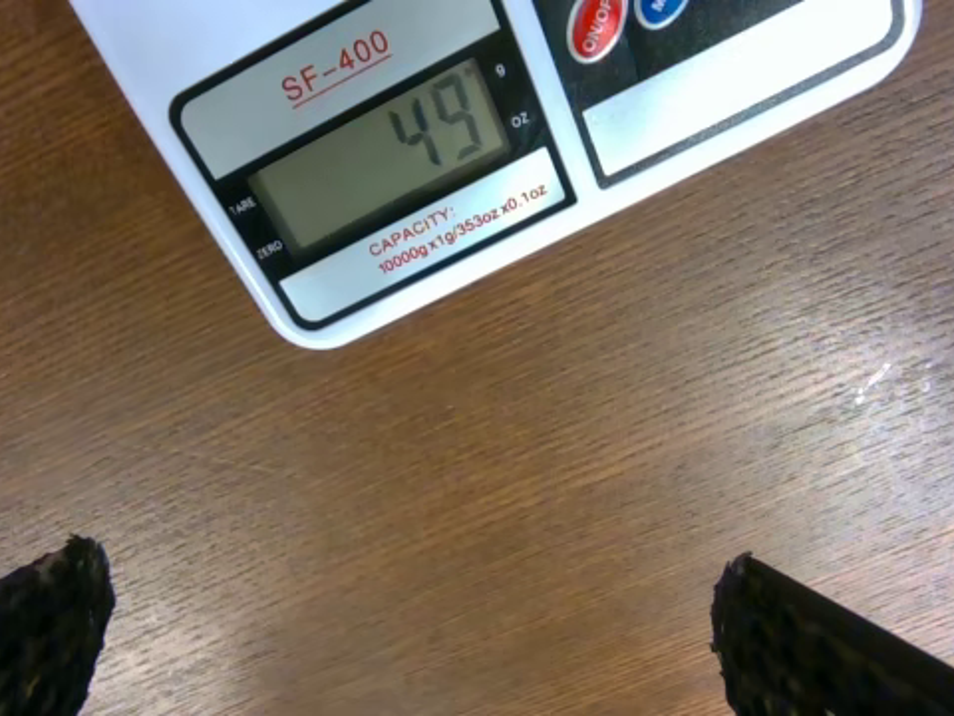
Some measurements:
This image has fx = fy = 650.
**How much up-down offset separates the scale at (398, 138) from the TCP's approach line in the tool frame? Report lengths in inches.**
Up: 2.2 inches.

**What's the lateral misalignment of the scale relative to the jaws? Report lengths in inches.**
Left: 0.2 inches.

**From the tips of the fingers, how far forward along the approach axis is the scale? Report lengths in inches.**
2.7 inches.

